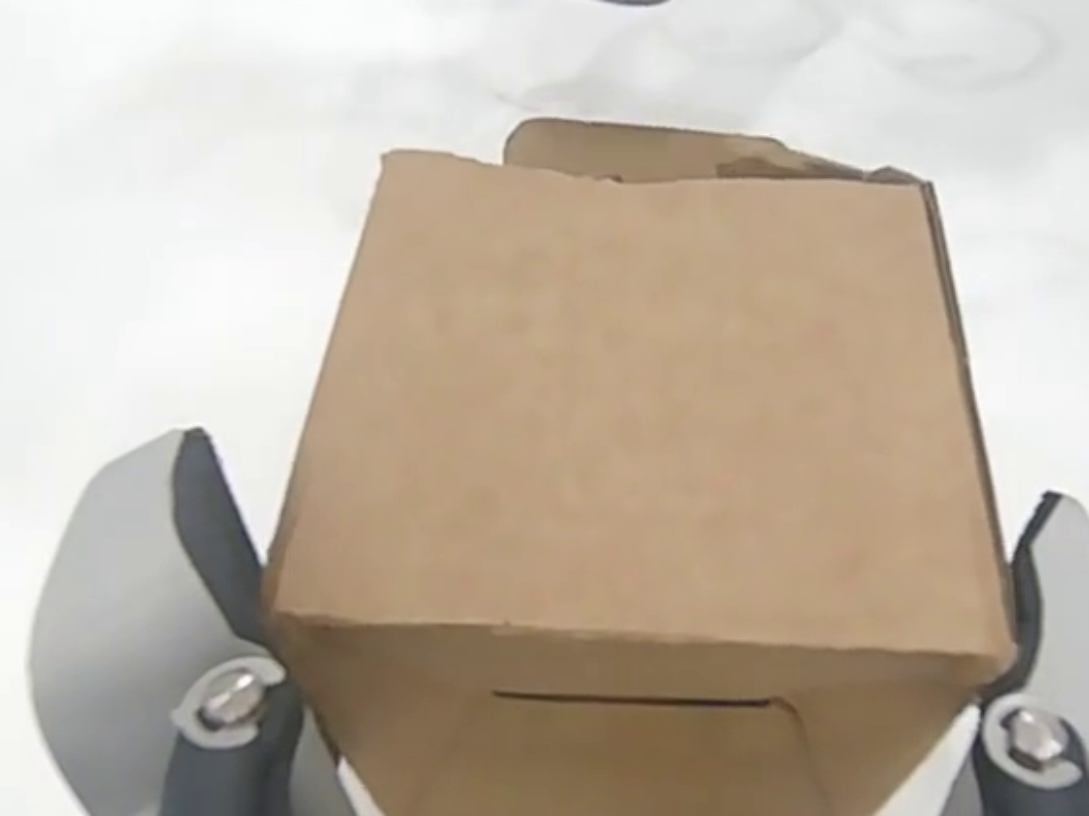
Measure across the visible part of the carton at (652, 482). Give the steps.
Actual size ≈ 7.6 cm
Edge pixels: (293, 465), (995, 499)
Size in the image = √((995 - 293)² + (499 - 465)²) = 703 px
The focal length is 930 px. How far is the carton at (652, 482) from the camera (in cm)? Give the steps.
Distance from the camera = focal length · actual size / size in the image = 930 · 7.6 / 703 = 10.1 cm
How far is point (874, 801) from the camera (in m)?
0.137
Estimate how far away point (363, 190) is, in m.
0.252
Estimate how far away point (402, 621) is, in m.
0.088
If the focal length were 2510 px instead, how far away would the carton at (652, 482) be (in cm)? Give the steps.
Distance from the camera = focal length · actual size / size in the image = 2510 · 7.6 / 703 = 27.1 cm
